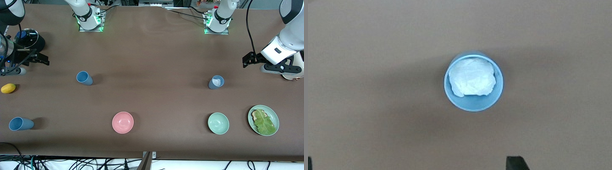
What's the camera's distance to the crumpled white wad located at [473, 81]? 0.483 meters
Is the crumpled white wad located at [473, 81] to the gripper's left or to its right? right
